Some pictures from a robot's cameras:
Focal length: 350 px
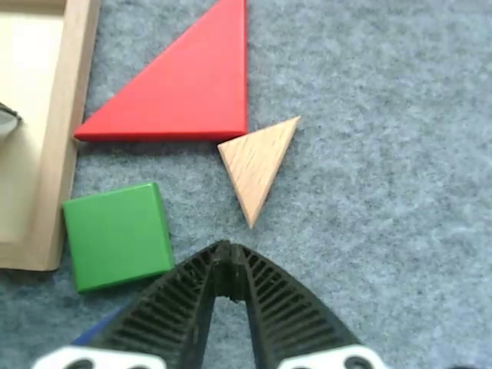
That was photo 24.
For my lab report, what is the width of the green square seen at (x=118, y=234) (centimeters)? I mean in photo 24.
3.6 centimetres
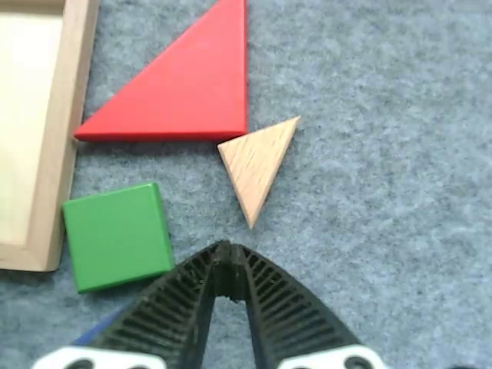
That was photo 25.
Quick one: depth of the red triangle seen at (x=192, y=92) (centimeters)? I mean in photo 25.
13.7 centimetres
